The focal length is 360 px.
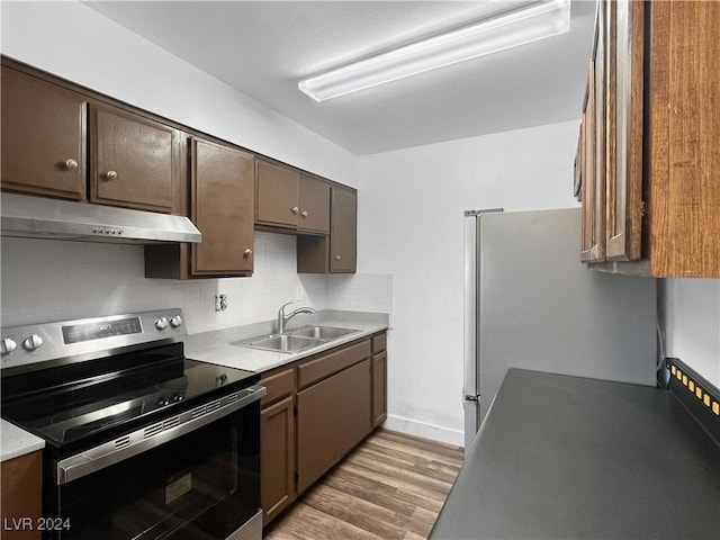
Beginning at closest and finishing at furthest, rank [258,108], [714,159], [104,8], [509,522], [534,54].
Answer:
1. [714,159]
2. [509,522]
3. [104,8]
4. [534,54]
5. [258,108]

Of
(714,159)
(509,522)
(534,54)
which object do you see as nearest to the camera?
(714,159)

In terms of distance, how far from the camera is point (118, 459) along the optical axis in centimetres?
116

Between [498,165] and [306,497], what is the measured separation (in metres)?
2.65

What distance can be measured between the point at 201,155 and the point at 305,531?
2.02 m

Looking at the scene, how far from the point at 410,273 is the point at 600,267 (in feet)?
6.63

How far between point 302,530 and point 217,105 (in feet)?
7.61

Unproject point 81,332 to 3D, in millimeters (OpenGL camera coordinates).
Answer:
(-1202, -269, -1565)

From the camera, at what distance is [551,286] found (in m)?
1.72

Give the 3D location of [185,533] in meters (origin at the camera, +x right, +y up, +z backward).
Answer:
(-0.67, -1.01, -1.39)

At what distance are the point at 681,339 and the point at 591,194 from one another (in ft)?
2.48

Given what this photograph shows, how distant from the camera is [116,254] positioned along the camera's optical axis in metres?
1.76

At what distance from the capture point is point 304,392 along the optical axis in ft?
6.98

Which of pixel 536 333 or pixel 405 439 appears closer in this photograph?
pixel 536 333

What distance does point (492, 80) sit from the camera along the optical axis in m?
1.98

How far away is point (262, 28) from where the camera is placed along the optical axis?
5.10ft

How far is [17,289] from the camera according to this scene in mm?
1430

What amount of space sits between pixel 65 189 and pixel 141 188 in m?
0.28

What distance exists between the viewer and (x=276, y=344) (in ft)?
8.49

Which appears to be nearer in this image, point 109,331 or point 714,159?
point 714,159

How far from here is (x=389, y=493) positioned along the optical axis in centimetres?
225

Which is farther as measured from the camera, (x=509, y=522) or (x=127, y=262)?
(x=127, y=262)

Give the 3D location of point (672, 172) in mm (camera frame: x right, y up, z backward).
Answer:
(371, 116, -431)
